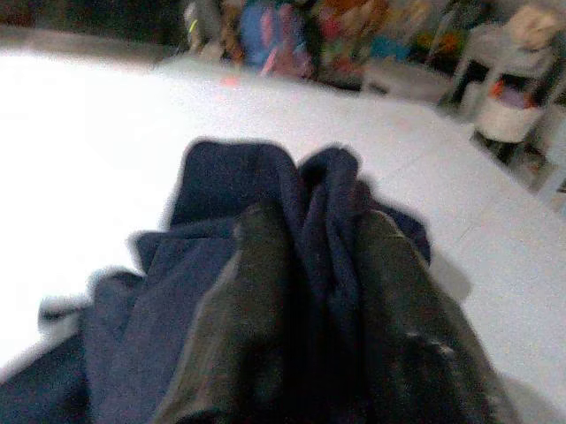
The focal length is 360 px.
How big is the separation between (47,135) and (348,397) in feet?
1.525

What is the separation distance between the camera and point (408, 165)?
50.7 centimetres

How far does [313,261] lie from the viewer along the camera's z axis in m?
0.073

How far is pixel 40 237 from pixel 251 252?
289 millimetres

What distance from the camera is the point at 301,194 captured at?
0.087m

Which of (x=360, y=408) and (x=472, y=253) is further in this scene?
(x=472, y=253)

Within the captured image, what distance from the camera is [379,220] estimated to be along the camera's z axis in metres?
0.080

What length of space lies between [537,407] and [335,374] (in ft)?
0.866

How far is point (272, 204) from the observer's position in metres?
0.086

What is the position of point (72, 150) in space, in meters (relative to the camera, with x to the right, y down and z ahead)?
(-0.234, -0.063, 0.399)

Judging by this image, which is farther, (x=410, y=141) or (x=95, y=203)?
(x=410, y=141)

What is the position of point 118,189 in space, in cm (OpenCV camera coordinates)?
(-16.2, -1.8, 35.7)

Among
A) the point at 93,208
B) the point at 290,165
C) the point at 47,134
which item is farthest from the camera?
the point at 47,134

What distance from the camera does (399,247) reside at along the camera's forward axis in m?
0.071

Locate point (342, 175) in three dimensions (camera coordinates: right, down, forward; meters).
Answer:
(0.015, -0.008, 0.090)

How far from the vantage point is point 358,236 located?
0.255ft

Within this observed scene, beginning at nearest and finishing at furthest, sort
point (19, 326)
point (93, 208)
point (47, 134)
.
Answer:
point (19, 326) < point (93, 208) < point (47, 134)

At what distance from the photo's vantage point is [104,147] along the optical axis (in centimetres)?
41.6

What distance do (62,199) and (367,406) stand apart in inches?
13.64

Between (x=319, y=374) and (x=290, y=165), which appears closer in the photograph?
(x=319, y=374)

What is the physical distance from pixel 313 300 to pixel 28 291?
0.255 metres

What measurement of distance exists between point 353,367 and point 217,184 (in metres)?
0.078

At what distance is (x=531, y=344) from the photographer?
0.943 feet
